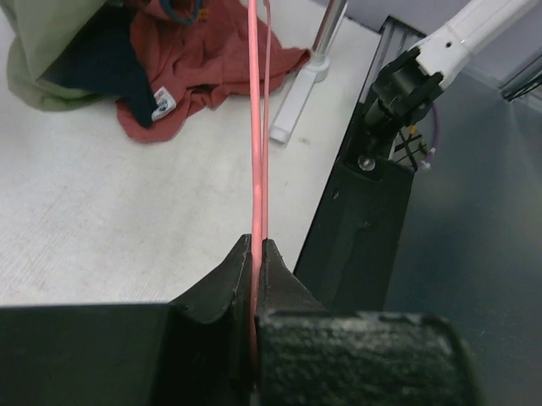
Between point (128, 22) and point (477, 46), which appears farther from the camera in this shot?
point (128, 22)

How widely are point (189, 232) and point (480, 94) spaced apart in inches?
25.83

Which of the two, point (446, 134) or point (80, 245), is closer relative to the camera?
point (80, 245)

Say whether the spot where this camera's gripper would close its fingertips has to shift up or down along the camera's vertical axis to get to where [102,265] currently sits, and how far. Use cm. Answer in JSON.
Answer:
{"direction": "down", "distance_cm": 5.4}

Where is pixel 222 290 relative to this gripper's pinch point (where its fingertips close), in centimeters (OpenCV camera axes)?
(-0.7, 0.5, -6.3)

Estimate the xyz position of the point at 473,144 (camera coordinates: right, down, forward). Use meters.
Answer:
(0.388, -0.119, 0.625)

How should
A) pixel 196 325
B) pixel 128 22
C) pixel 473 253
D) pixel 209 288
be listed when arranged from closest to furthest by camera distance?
pixel 196 325 < pixel 209 288 < pixel 128 22 < pixel 473 253

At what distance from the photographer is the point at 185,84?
1.564ft

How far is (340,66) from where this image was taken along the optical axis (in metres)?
0.622

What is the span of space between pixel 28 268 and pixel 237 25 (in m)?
0.488

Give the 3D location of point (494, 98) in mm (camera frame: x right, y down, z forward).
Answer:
(474, -228, 691)

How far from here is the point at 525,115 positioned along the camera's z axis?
69.2 cm

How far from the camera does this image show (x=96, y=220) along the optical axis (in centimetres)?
41.9

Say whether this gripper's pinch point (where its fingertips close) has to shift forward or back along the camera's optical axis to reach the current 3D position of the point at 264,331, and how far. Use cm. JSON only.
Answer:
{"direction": "back", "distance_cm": 11.7}

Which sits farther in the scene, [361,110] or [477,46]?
[361,110]

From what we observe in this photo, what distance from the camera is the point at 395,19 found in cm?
70.3

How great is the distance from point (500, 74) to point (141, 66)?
28.30 inches

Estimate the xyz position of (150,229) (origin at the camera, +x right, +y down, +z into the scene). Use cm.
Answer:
(-15.4, 2.9, 43.0)

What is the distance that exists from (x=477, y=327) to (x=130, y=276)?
488 millimetres

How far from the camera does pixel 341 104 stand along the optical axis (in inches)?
23.04

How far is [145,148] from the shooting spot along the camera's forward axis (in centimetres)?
47.1

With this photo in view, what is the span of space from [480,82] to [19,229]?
0.862 metres

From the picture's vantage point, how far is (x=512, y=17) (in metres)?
0.382

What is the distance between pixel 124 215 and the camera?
0.430 metres

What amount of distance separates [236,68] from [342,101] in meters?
0.200

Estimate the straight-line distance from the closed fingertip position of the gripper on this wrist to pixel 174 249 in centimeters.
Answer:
30.4

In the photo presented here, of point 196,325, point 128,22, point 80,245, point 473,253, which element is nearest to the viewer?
point 196,325
